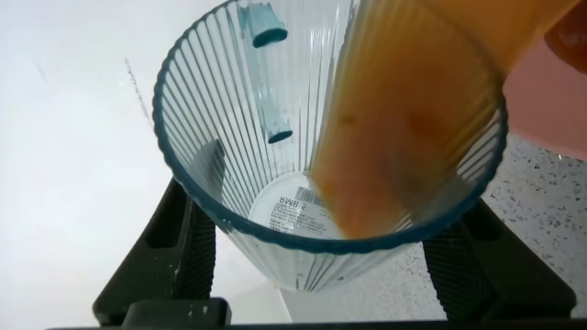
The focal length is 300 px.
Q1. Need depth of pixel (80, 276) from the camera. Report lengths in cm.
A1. About 48.8 centimetres

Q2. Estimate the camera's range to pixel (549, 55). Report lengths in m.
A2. About 0.135 metres

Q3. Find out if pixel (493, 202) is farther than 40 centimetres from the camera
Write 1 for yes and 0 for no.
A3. 0

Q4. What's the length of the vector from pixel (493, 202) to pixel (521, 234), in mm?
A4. About 27 millimetres

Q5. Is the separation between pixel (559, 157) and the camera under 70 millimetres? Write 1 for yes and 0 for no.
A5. 0

